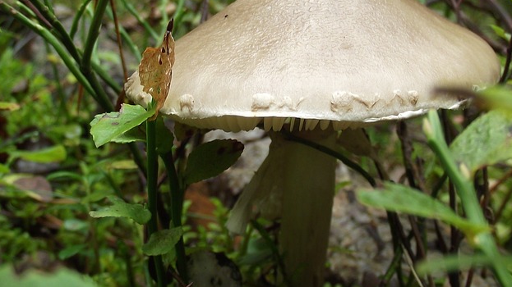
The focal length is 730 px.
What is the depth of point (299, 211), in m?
0.23
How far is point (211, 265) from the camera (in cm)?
20.3
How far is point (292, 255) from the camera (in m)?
0.23
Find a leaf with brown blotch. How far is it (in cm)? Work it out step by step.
Location: (158, 69)
Edges: (155, 114), (170, 24)
Size in the image = √((170 − 155)² + (114 − 24)²) = 91 px
True size ≈ 2.0 cm
Depth = focal length × true size ÷ size in the image = 730 × 2.0 ÷ 91 = 16.0 cm
